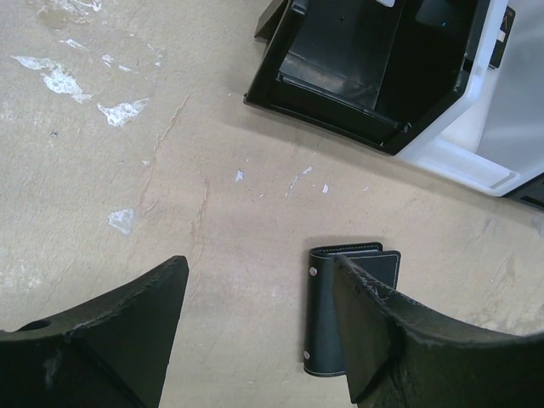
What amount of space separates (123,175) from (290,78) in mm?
124

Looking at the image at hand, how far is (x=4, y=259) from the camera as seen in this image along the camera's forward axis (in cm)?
20.1

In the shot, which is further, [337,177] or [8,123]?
[337,177]

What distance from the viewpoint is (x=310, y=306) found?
267mm

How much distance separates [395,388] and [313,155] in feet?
0.666

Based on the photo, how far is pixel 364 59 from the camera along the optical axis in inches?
10.21

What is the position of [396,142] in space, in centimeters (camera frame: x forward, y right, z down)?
(23.8, 8.7, -4.7)

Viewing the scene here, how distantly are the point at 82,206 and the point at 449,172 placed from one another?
272mm

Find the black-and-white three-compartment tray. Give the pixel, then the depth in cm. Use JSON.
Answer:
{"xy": [374, 127], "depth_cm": 22.7}

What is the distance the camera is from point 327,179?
0.266 meters

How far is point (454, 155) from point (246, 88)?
0.164 metres

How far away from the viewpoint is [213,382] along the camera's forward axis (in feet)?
0.849

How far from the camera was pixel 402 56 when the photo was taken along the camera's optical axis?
26.2 cm

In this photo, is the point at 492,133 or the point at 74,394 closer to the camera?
the point at 74,394

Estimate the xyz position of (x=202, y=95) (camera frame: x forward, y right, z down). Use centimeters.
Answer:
(22.6, -5.0, -7.6)

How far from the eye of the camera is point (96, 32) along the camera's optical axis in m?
0.201

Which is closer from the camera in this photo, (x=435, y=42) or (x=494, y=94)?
(x=435, y=42)

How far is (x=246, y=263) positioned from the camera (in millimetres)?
254

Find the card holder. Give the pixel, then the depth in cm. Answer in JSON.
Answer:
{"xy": [327, 315], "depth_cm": 26.4}
